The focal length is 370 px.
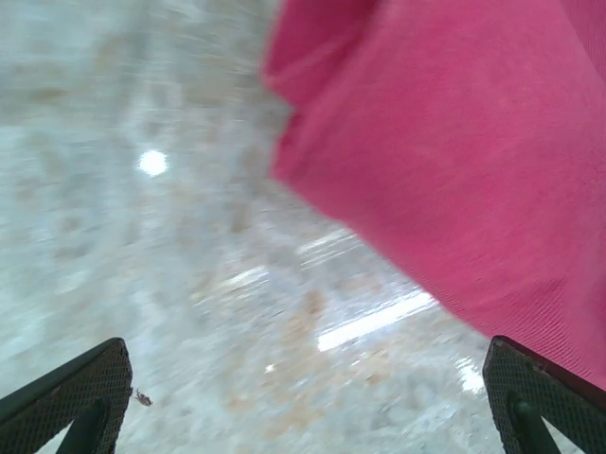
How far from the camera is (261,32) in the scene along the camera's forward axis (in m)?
0.16

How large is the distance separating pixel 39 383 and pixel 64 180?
131mm

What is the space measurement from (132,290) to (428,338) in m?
0.16

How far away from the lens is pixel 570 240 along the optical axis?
189mm

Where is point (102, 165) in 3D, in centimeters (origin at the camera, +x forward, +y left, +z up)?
(17.2, 9.3, 3.0)

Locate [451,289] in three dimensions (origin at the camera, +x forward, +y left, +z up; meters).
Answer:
(0.193, -0.078, -0.031)

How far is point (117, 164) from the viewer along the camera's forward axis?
17.2 centimetres

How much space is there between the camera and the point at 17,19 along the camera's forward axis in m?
0.15

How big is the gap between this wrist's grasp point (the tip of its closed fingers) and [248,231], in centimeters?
10.0

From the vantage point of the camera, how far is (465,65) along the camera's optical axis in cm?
16.1

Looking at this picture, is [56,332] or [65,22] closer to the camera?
[65,22]

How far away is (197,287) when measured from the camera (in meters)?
0.19

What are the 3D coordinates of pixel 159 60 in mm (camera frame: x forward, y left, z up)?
(161, 62, 74)

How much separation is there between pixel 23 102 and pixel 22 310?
104mm

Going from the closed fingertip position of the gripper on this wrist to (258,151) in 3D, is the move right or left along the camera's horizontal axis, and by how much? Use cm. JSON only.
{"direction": "left", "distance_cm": 2.2}

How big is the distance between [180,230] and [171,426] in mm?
122

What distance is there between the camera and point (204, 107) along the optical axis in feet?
0.55

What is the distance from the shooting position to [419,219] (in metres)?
0.18

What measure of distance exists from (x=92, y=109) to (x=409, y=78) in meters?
0.14

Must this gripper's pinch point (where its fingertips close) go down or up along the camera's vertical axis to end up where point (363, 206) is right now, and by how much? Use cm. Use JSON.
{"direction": "up", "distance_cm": 4.5}

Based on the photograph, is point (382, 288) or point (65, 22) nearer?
point (65, 22)

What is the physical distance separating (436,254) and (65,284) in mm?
189

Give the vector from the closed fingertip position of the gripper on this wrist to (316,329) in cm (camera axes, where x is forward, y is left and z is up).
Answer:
(10.9, -0.7, -2.2)

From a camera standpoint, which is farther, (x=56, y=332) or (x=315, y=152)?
(x=56, y=332)

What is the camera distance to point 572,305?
192mm
